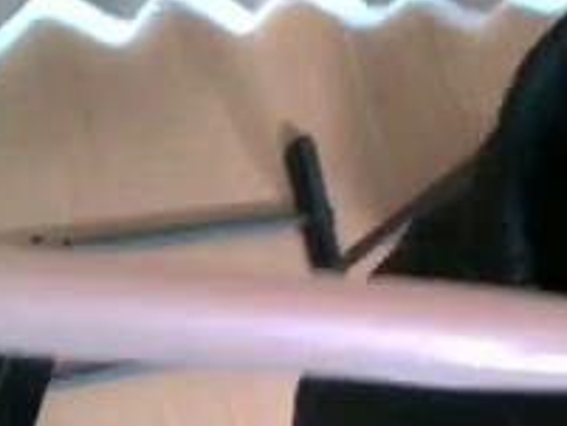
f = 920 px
Give me the depth of point <286, 128>. I need it in m. Just the number. Answer: 1.33
Range to point <212, 201> (m)? Just the number. Answer: 1.25
What is the depth value of point <382, 69> (m)? Just the number. Answer: 1.41
Tell me how far it is between point <382, 69> and point <221, 244>. I need it in m. Just the number. Answer: 0.39
